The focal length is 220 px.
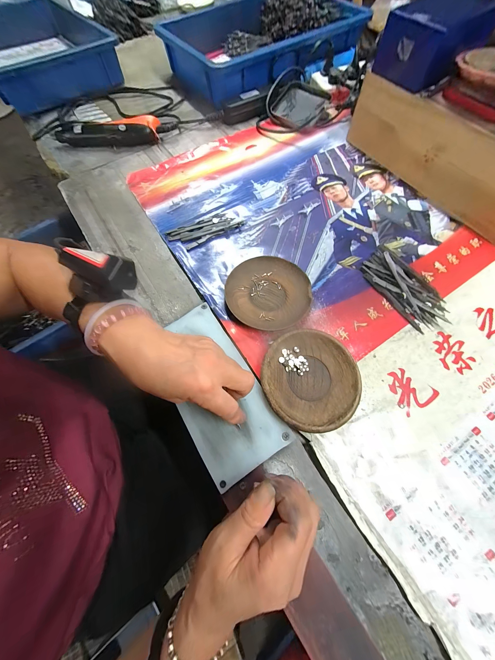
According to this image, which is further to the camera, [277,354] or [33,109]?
[33,109]

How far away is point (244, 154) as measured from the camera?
0.452 metres

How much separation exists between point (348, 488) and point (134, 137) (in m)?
0.682

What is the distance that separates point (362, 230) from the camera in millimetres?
363

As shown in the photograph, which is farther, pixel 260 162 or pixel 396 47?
pixel 260 162

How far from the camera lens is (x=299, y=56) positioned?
0.475 metres

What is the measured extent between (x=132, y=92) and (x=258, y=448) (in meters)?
0.832

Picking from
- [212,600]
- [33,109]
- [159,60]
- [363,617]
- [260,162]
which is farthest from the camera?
[159,60]

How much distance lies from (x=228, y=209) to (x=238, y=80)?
0.344 meters

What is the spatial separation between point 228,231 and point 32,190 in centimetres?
198.9

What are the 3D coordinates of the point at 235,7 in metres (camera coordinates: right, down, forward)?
(-0.030, -0.786, 0.546)

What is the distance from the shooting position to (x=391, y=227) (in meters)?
0.363

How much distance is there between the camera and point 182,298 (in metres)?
0.321

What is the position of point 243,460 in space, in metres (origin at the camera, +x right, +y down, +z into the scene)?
(-0.004, 0.137, 0.234)

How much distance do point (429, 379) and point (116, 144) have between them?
2.260ft

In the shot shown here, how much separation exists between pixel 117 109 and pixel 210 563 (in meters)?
0.864

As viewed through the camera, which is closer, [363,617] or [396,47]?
[363,617]

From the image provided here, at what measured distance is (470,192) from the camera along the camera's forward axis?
327 mm

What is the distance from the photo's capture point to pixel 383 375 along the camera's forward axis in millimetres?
272

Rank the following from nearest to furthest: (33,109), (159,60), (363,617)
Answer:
(363,617)
(33,109)
(159,60)

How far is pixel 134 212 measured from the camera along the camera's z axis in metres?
0.395

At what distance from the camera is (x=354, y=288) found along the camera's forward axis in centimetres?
32.2

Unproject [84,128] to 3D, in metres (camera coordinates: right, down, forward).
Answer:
(-0.328, -0.406, 0.451)
